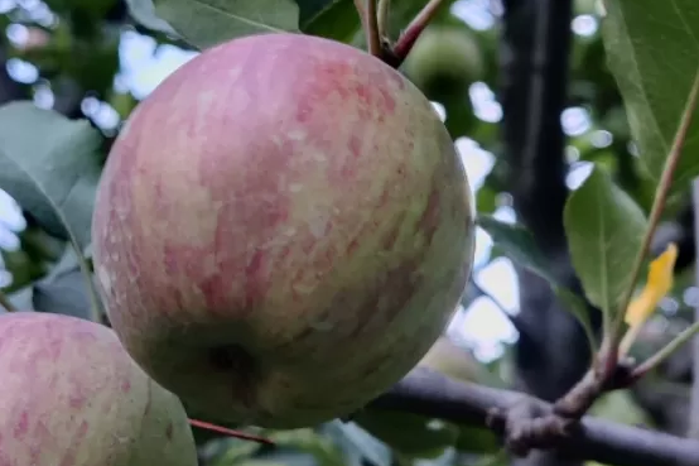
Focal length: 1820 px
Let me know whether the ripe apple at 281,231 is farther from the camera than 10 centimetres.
Yes
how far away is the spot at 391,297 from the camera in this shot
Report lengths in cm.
29.9
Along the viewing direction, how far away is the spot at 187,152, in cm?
29.8
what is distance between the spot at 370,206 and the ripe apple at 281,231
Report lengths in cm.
1.5
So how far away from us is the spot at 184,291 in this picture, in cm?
29.5
